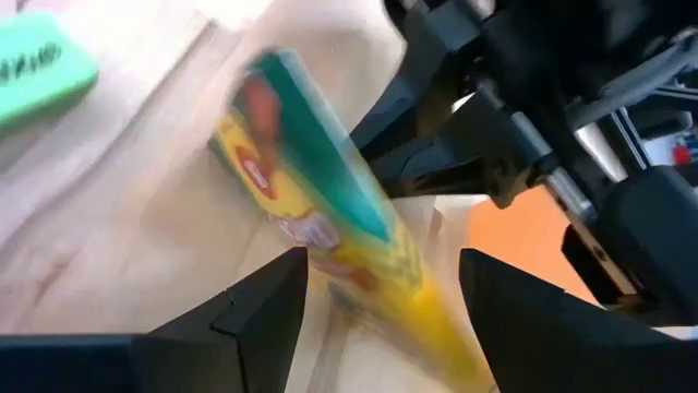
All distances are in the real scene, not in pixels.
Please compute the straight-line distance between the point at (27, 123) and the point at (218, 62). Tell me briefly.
65 mm
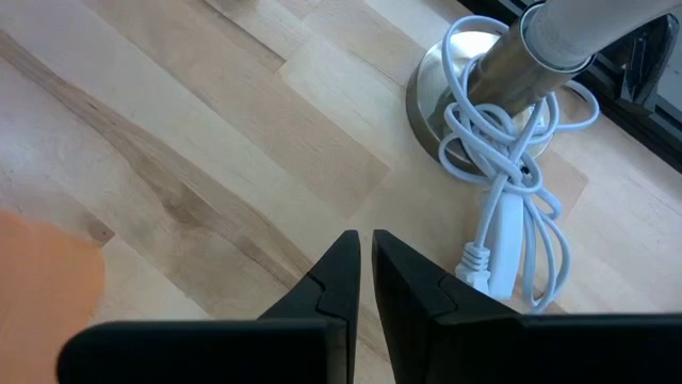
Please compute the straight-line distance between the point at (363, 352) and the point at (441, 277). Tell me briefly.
138 mm
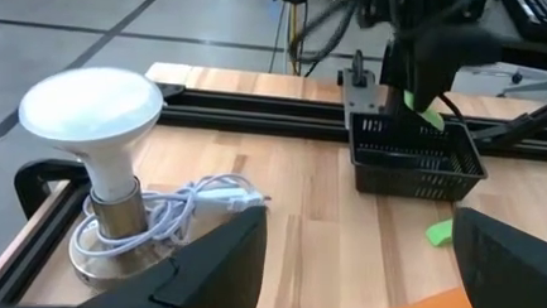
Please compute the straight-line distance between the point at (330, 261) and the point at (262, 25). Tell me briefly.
2868 mm
